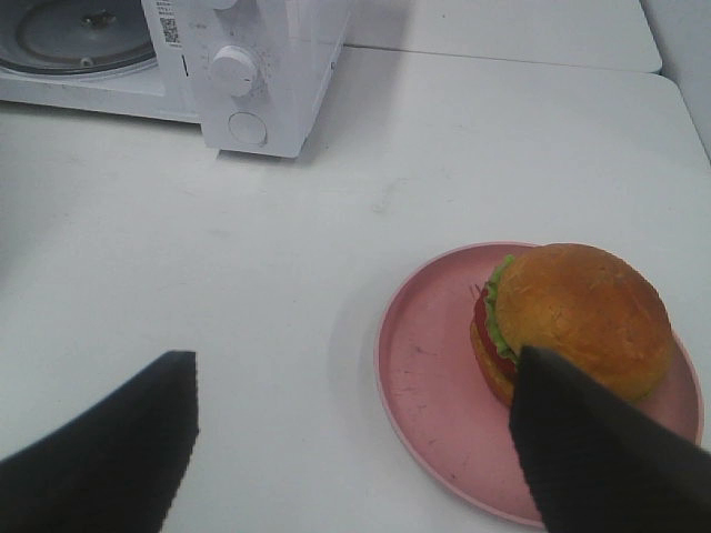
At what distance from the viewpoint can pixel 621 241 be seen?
49.0cm

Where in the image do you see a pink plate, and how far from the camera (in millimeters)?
(434,366), 396 millimeters

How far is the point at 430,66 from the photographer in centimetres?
68.0

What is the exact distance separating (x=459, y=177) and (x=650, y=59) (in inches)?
13.59

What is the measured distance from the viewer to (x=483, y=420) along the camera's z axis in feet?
1.22

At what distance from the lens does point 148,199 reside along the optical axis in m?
0.52

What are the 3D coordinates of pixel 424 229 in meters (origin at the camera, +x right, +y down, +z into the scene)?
(0.062, -0.014, 0.497)

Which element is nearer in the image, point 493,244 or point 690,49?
point 493,244

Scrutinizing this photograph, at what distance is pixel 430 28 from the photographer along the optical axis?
0.74 m

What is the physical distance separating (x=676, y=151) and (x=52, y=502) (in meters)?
0.64

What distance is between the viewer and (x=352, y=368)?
0.40 metres

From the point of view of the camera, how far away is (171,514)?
33.7 cm

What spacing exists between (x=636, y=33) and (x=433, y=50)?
0.27m

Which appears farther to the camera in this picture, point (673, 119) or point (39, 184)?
point (673, 119)

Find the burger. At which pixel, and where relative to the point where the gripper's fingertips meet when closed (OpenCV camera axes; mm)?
(572,322), offset (122, 13, 194)

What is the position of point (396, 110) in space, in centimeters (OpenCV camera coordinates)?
(4.5, -14.9, 61.6)

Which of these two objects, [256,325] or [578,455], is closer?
[578,455]

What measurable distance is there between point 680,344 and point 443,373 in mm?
164

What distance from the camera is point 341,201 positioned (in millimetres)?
519
